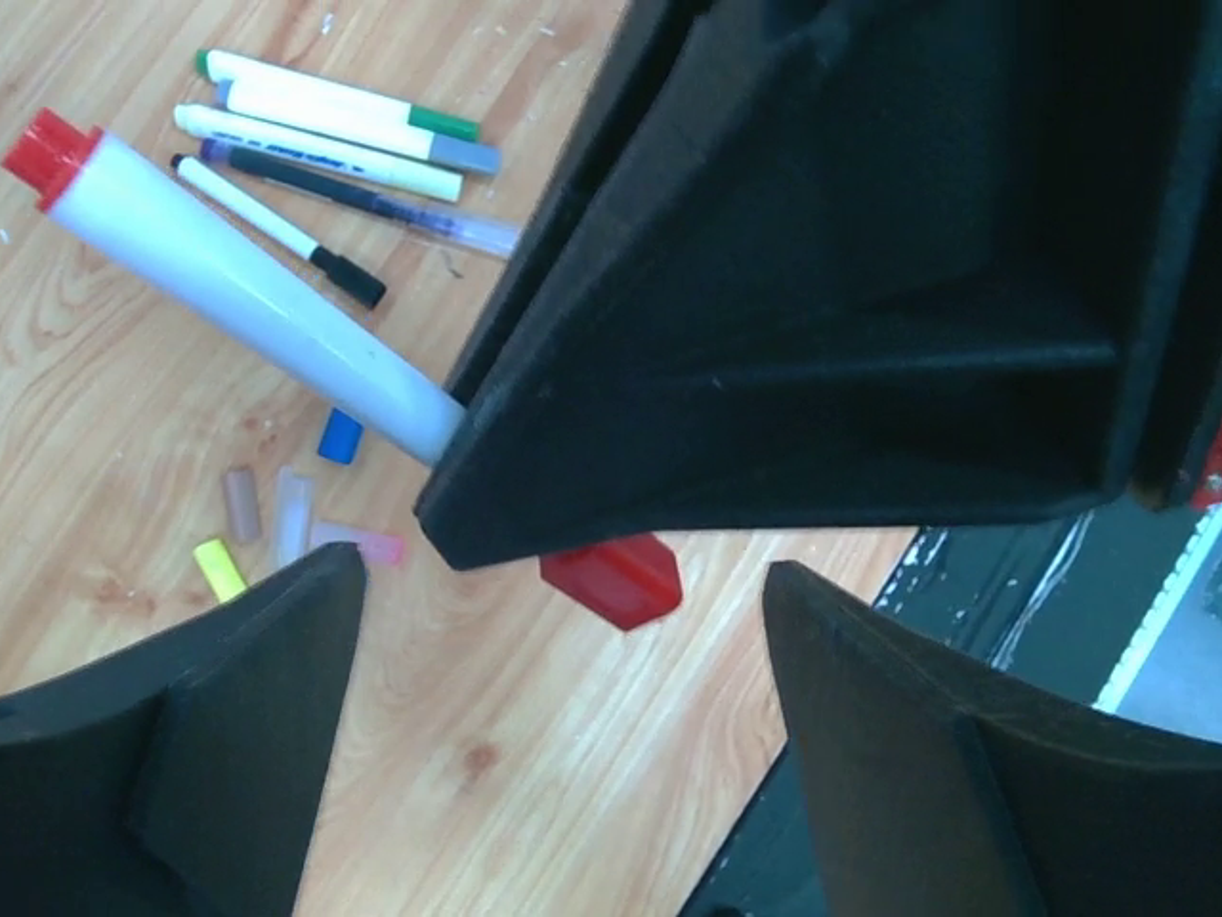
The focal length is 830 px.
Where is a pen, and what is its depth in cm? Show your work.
Pixel: (365, 163)
Endpoints: (175, 115), (460, 186)
Apparent span = sqrt((460 - 175)**2 + (186 - 115)**2) = 294 px
Real span ~ 12.4 cm
Distance = focal length * real span / apparent span = 830 * 12.4 / 294 = 35.0 cm
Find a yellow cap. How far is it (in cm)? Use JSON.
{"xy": [212, 558], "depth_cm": 34.5}
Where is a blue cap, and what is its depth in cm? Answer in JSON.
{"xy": [342, 447], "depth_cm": 34.8}
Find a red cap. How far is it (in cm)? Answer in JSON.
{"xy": [50, 153], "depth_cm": 7.4}
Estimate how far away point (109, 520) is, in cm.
34.9
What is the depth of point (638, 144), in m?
0.076
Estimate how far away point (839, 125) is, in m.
0.068
